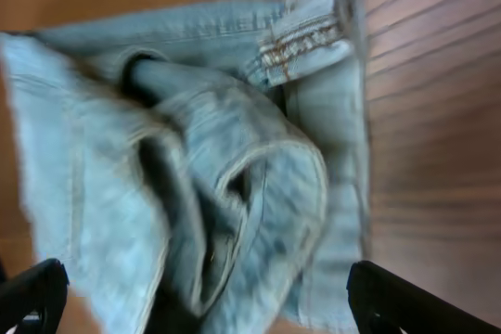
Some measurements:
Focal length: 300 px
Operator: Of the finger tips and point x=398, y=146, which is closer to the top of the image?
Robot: point x=398, y=146
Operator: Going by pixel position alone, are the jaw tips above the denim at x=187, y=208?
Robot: no
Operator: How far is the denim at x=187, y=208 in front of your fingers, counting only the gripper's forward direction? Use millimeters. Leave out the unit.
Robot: 58
